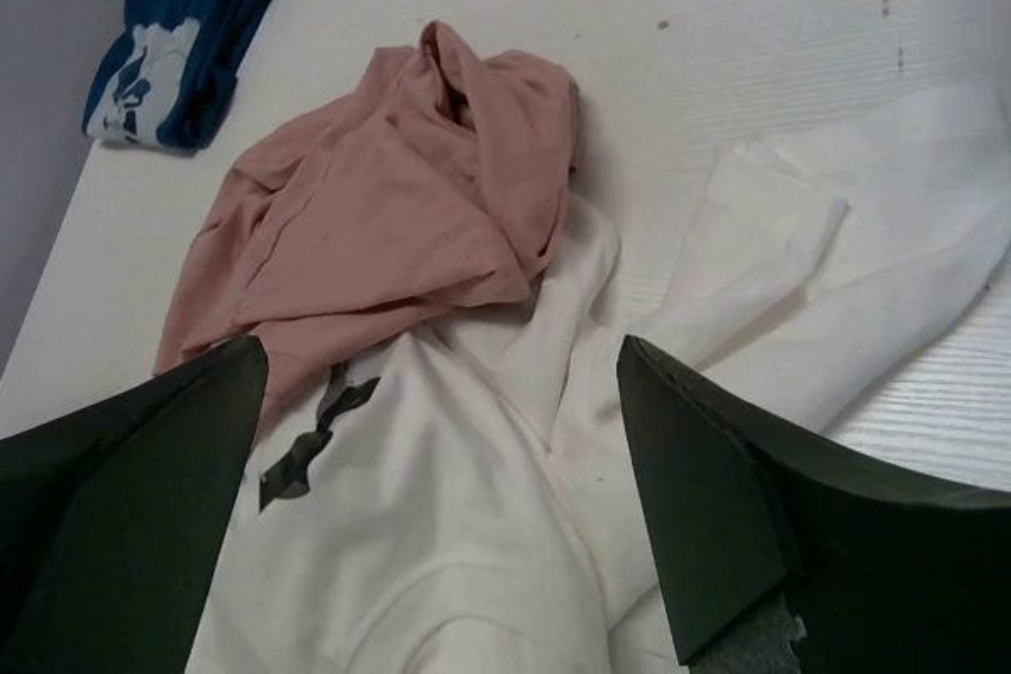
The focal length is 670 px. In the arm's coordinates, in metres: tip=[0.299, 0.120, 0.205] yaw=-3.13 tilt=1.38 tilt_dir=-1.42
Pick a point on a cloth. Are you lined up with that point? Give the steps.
Cloth: at (407, 204)
Spot straight below the gripper: (693, 470)
Error right in the image ~ -0.110 m
Error up in the image ~ 0.136 m
Image right, in the arm's axes = (cos(yaw), sin(yaw)) = (cos(-3.13), sin(-3.13)) = (-1.000, -0.012)
Image up, in the arm's axes = (-sin(yaw), cos(yaw)) = (0.012, -1.000)
Move = error right * image right + error up * image up = -0.110 * (-1.000, -0.012) + 0.136 * (0.012, -1.000) = (0.112, -0.135) m
Goal = tip + move = (0.299, 0.120) + (0.112, -0.135) = (0.411, -0.015) m
Length of the move = sqrt(0.112**2 + (-0.135)**2) = 0.175 m
Lined up (within 0.02 m)? 0.175 >= 0.02, so no
